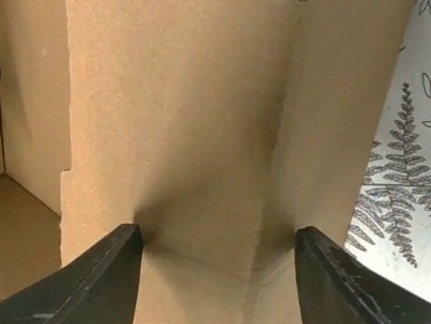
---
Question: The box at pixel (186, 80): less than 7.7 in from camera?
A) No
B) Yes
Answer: B

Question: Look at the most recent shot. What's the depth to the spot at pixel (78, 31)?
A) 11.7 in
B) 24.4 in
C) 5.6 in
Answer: C

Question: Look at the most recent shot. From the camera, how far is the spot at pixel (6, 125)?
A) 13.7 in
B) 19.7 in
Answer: A

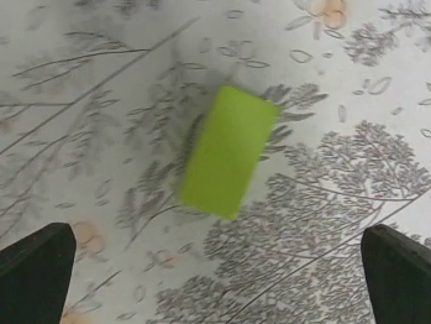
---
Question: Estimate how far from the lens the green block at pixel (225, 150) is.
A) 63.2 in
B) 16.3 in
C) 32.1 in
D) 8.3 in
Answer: D

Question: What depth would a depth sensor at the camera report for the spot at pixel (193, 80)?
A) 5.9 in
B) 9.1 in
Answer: B

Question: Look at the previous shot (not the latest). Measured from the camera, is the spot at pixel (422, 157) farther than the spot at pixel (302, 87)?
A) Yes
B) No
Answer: A

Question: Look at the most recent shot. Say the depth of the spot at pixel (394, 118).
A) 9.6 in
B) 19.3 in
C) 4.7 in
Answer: A

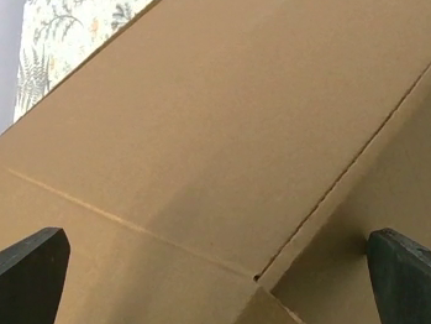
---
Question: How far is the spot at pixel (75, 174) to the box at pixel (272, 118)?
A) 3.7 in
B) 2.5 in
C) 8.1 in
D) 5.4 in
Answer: A

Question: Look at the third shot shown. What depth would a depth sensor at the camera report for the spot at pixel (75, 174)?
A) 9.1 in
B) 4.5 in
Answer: A

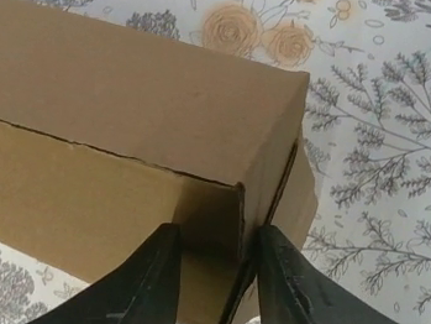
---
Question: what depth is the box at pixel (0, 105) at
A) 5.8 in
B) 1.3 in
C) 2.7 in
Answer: A

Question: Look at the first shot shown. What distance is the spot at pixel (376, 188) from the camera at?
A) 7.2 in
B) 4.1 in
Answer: A

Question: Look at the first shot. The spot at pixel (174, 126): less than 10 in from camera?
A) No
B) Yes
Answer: B

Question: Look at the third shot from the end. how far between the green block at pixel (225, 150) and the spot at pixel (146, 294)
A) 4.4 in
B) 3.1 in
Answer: B

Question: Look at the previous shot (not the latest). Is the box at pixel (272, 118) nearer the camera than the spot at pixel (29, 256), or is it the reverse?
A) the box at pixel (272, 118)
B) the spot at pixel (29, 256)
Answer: B

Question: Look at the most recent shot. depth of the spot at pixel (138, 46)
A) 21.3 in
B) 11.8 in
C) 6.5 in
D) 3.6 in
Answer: C

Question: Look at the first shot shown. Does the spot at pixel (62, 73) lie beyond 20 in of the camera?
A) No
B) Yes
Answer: A

